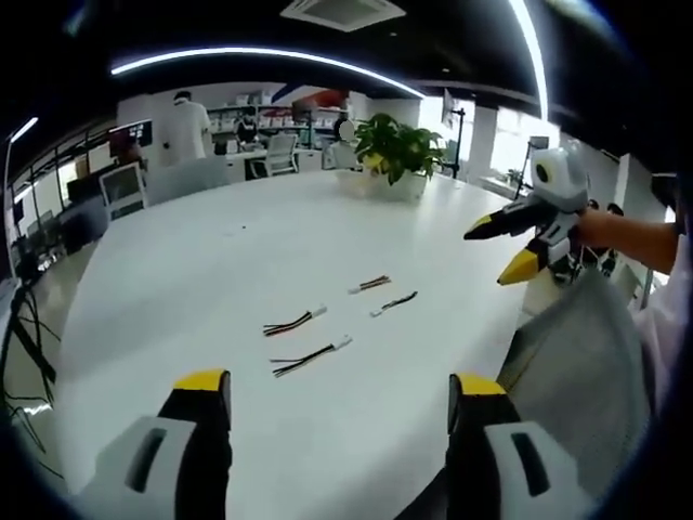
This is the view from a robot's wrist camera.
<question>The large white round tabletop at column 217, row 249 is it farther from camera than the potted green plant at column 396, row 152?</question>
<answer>no</answer>
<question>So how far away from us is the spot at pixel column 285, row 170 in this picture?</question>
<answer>approx. 2981 millimetres</answer>
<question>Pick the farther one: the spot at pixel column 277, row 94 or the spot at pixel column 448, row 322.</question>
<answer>the spot at pixel column 277, row 94</answer>
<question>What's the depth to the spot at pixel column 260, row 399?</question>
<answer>approx. 194 millimetres</answer>
